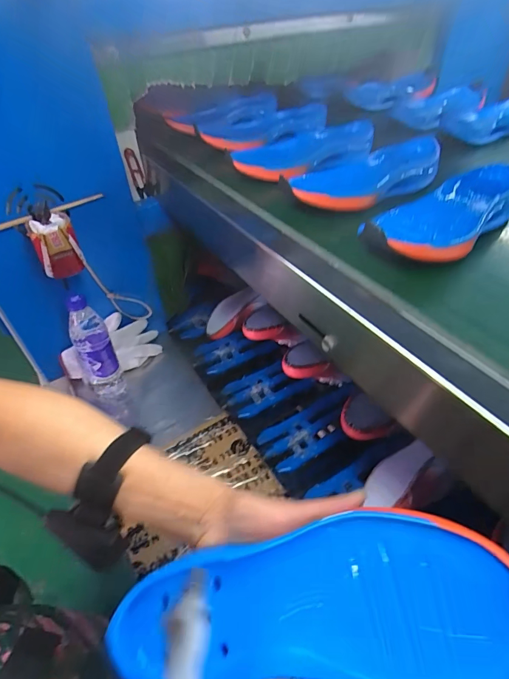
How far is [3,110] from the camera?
1.959 feet

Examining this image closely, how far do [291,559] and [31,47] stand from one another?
0.67 m

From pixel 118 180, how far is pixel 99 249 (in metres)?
0.16

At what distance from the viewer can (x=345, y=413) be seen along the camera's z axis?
63.4cm

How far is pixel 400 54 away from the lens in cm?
87.2

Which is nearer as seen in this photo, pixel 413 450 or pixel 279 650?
pixel 279 650

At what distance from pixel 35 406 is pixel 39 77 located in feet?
1.62

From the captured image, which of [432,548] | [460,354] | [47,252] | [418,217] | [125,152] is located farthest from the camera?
[125,152]

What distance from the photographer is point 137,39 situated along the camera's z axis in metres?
0.58

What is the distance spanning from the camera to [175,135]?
0.74 m

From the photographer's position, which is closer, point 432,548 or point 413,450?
point 432,548

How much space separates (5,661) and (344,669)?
26.4 cm

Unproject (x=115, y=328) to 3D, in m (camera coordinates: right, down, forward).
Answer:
(-0.287, -0.022, 0.800)

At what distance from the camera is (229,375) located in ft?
2.77

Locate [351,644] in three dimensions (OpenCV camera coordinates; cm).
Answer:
(5.8, 18.1, 23.0)

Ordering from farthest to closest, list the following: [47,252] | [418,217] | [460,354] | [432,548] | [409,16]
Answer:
1. [409,16]
2. [47,252]
3. [418,217]
4. [460,354]
5. [432,548]

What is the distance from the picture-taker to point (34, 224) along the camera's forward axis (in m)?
0.59

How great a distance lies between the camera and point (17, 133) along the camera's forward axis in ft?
2.05

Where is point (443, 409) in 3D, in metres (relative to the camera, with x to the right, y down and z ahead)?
(0.294, 0.109, 0.600)

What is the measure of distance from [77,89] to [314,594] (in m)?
0.69

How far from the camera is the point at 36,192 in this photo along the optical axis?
0.62 meters

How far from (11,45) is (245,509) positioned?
640 mm

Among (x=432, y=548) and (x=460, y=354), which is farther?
(x=460, y=354)
